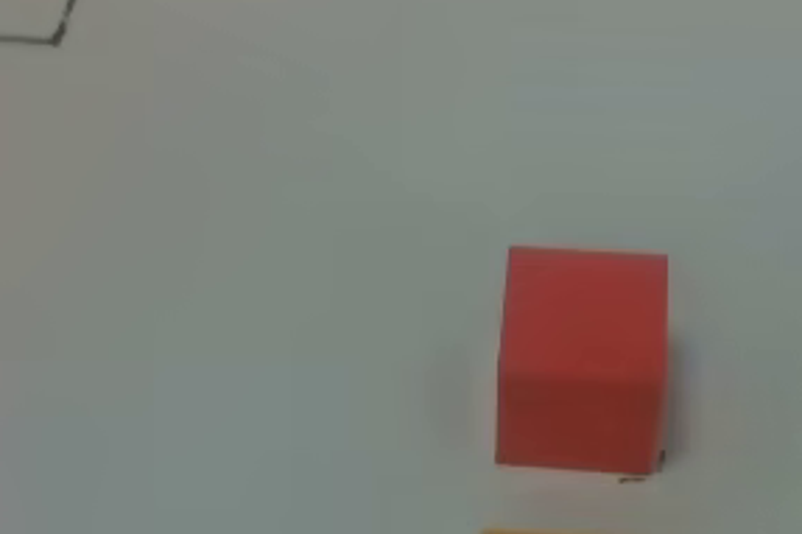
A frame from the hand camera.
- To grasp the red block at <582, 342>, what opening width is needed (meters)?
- 0.040 meters
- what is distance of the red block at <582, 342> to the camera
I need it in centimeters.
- 41.2 centimeters
